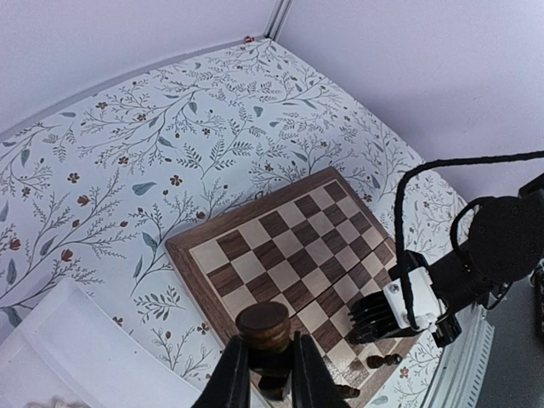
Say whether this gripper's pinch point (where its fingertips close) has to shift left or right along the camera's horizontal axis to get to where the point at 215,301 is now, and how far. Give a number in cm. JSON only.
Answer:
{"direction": "left", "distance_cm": 5.6}

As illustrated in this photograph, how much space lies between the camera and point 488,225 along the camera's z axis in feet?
0.51

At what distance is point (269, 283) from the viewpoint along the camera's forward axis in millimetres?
313

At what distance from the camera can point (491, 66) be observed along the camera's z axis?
45.0cm

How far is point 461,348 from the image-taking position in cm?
37.3

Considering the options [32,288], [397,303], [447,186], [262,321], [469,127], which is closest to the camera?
[262,321]

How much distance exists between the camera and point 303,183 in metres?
0.41

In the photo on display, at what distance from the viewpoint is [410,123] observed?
64.7 centimetres

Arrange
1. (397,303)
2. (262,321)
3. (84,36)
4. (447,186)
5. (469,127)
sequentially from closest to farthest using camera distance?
1. (262,321)
2. (397,303)
3. (84,36)
4. (469,127)
5. (447,186)

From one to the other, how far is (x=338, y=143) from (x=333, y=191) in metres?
0.15

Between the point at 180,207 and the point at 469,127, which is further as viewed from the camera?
the point at 469,127

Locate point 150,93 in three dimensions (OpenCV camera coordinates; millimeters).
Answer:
(-204, -181, 444)

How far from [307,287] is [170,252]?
0.16 meters

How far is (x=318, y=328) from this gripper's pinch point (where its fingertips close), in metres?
0.23

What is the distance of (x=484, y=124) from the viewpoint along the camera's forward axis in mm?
527

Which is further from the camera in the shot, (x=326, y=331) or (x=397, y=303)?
(x=326, y=331)

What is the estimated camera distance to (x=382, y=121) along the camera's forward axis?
2.269ft

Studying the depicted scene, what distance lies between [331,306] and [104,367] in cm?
25.9

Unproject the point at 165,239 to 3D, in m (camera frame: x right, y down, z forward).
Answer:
(-0.123, 0.046, 0.325)

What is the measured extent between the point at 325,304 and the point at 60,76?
51.1cm

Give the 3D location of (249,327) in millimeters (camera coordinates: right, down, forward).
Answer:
(-6, 38, 80)

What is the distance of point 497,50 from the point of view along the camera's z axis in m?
0.42

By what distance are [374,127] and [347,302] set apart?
1.429 feet

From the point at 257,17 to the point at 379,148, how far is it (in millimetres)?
457

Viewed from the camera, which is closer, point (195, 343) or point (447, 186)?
point (195, 343)

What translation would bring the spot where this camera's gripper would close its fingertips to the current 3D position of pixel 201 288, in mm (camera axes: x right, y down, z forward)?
(-71, 40, 191)

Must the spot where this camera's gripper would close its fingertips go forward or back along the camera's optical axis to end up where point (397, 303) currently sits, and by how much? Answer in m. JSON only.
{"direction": "forward", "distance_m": 0.097}
